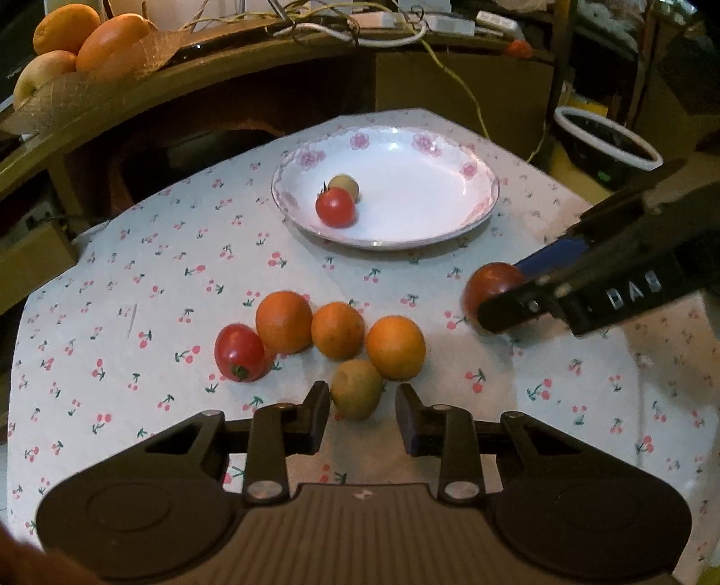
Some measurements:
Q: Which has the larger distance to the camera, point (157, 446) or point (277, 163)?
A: Point (277, 163)
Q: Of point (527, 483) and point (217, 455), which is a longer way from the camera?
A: Point (217, 455)
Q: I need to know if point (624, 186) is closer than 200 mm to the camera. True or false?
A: False
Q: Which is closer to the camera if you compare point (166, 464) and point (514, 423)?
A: Point (166, 464)
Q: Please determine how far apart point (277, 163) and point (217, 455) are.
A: 313 mm
